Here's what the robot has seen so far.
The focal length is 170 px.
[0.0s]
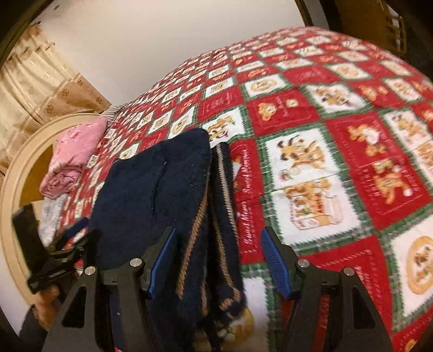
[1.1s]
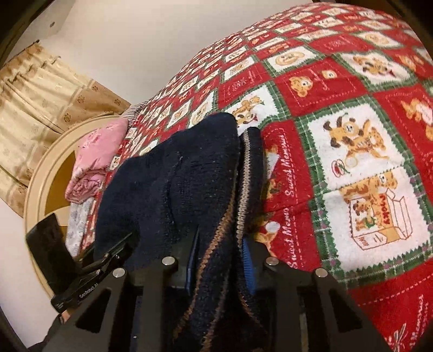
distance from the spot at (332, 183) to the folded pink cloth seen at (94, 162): 38.2 inches
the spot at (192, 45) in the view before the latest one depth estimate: 51.5 inches
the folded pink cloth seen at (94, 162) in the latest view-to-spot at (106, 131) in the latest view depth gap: 6.9 inches
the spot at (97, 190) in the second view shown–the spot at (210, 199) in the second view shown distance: 35.8 inches
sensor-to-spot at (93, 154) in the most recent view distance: 29.3 inches
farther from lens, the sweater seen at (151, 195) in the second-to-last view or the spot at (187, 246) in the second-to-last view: The sweater seen at (151, 195) in the second-to-last view
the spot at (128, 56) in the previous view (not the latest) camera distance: 46.3 inches
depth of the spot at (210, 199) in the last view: 4.4 inches
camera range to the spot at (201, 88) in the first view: 16.1 inches
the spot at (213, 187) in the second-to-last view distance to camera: 6.6 inches
